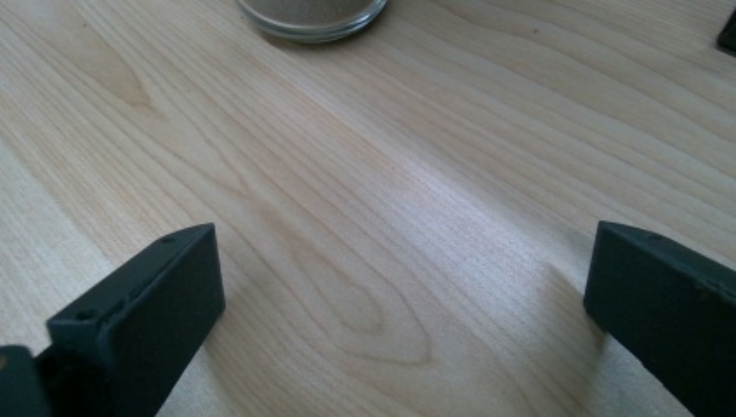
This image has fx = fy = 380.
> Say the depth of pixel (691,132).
118 millimeters
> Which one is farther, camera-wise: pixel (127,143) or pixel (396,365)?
pixel (127,143)
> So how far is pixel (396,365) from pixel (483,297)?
27 millimeters
